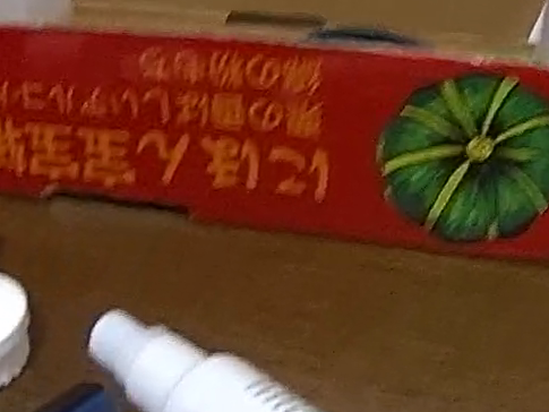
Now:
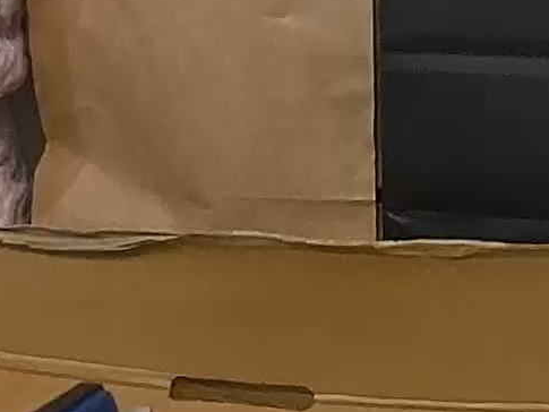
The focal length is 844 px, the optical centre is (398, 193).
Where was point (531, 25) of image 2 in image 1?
out of view
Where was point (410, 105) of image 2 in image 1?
out of view
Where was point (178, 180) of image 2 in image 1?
out of view
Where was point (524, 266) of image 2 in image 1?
out of view
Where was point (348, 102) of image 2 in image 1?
out of view
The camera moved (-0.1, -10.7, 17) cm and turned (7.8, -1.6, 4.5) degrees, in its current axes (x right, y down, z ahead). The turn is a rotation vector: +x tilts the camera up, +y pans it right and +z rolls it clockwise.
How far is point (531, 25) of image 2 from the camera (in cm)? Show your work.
Same point in image 1: out of view, so can't triangulate
Depth: about 30.3 cm
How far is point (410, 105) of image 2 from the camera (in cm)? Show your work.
Same point in image 1: out of view, so can't triangulate
Depth: about 32.1 cm
